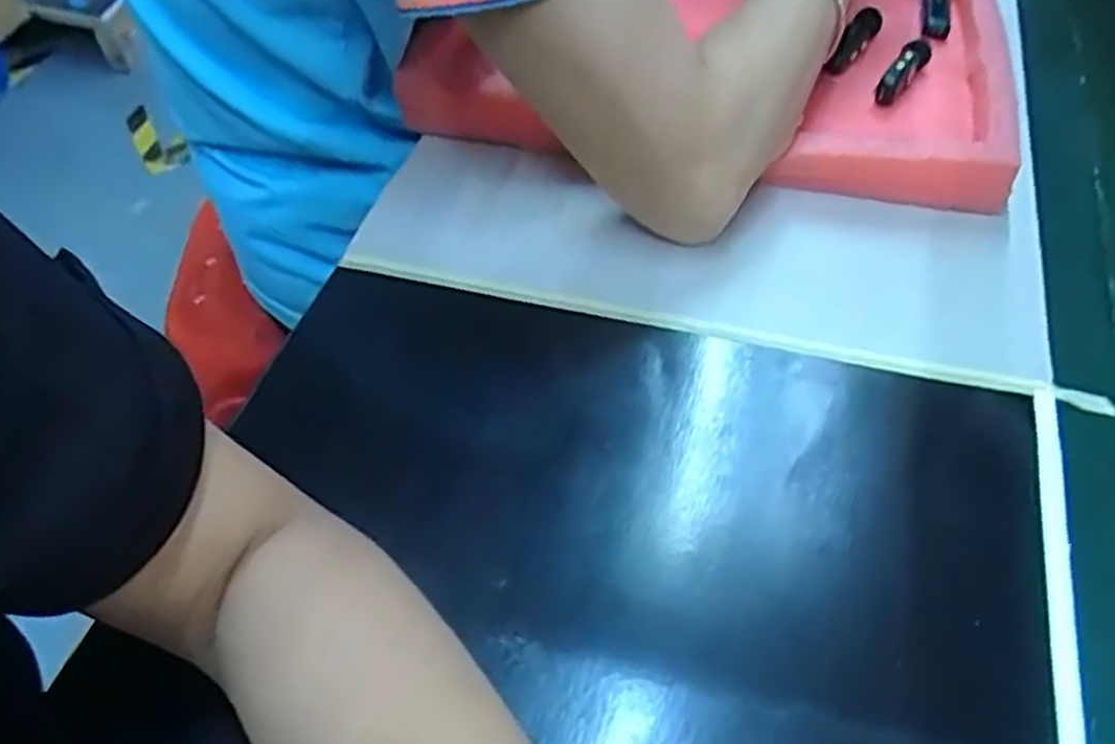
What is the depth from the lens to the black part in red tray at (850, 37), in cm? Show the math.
Opposite edges: (877, 8), (826, 73)
Physical size parallel to the image plane ≈ 5.2 cm
Size in the image = √((877 − 826)² + (73 − 8)²) = 83 px
Focal length ≈ 820 px
Distance from the camera = focal length × physical size ÷ size in the image = 820 × 5.2 ÷ 83 = 51.4 cm
